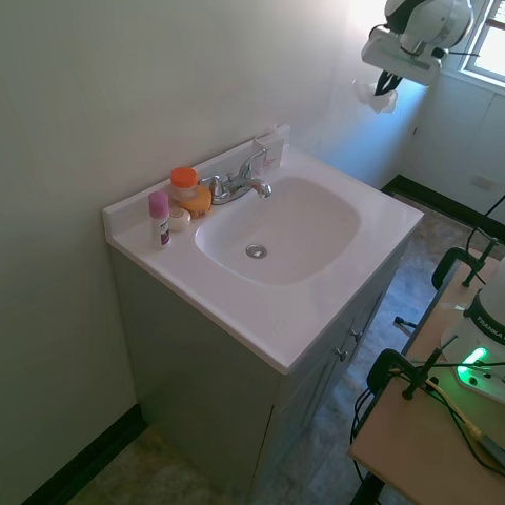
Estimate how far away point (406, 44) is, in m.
0.974
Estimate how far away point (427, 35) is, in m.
0.862
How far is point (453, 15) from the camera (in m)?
0.837
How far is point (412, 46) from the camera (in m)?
0.972
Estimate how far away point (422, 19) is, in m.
0.835
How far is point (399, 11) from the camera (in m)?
0.826
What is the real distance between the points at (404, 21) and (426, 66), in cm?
22.9
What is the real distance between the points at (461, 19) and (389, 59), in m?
0.207
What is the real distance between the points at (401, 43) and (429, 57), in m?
0.080
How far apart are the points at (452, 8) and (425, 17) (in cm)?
5.8
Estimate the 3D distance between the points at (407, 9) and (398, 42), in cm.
18.0
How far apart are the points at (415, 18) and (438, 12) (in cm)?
4.8
